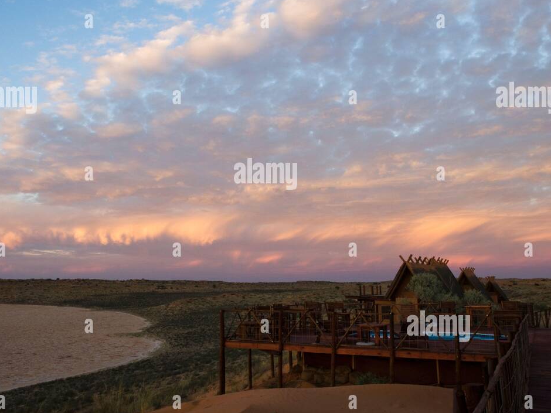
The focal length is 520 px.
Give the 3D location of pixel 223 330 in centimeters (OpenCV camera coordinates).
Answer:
(-210, 501, 2095)

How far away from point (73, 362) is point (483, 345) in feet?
77.9

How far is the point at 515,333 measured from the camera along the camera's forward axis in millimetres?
13221

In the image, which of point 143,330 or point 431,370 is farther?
point 143,330

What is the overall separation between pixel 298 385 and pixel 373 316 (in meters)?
5.30

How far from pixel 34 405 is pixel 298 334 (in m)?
10.9

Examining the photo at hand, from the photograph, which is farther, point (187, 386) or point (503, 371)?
point (187, 386)

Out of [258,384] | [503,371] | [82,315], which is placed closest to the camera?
[503,371]

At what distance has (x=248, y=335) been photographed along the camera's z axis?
21408 millimetres

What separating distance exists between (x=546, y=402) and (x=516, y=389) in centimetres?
275

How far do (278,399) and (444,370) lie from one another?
19.7ft

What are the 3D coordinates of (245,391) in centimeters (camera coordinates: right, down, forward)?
(-109, 677, 1900)

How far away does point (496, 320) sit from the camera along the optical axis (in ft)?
79.9

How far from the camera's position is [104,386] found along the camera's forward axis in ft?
78.4

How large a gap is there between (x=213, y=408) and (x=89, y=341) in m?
27.7

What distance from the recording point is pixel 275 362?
30.5 metres

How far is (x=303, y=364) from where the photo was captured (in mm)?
21448

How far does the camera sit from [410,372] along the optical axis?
61.0ft

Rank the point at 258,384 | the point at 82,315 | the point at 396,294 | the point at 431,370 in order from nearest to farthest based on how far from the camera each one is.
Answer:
the point at 431,370 → the point at 258,384 → the point at 396,294 → the point at 82,315

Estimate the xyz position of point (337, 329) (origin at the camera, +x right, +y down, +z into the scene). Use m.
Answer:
(2.60, 5.15, 21.73)

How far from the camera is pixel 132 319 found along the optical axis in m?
60.9

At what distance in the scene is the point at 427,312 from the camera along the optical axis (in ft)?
69.3

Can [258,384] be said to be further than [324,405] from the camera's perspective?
Yes
